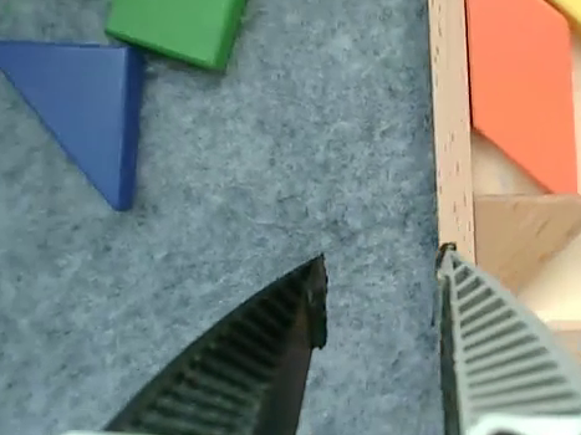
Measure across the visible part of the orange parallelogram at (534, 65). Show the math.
Real span ≈ 2.5 cm
Edge pixels: (469, 69), (571, 64)
Span in pixels = √((571 - 469)² + (69 - 64)²) = 102 px
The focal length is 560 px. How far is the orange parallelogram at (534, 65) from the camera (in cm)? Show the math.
Distance = focal length × real span / span in pixels = 560 × 2.5 / 102 = 13.7 cm
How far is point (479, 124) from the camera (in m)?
0.147
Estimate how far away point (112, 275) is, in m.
0.171
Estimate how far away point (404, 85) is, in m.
0.159
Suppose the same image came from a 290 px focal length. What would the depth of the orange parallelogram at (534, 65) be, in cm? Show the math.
Distance = focal length × real span / span in pixels = 290 × 2.5 / 102 = 7.1 cm
